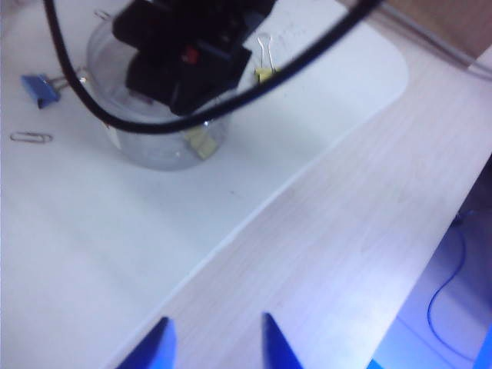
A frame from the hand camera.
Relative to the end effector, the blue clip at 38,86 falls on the left.
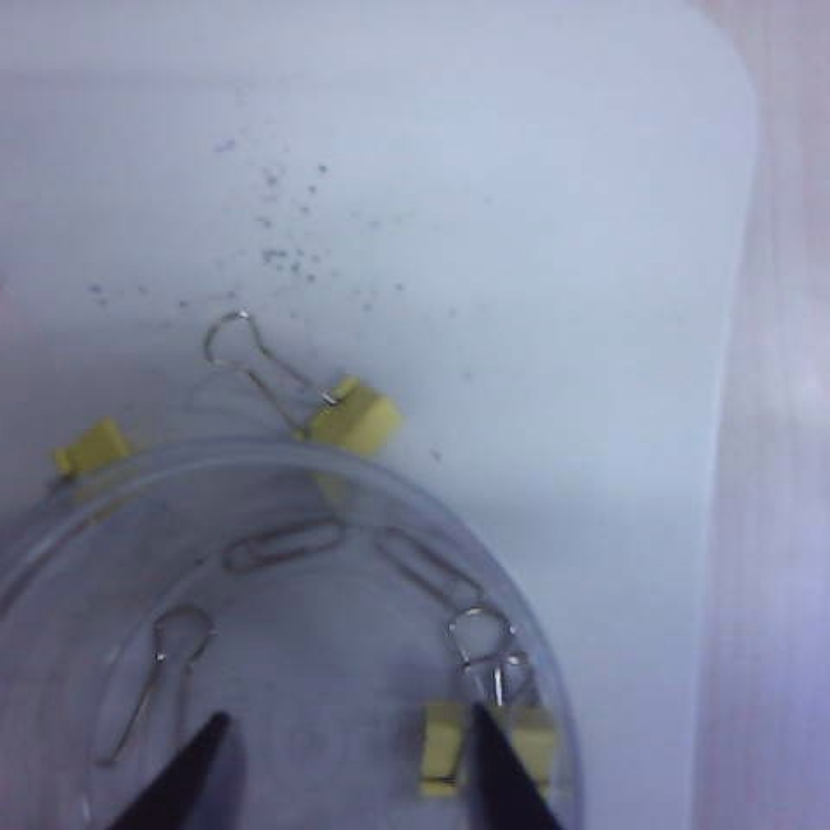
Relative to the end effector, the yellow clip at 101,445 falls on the left.
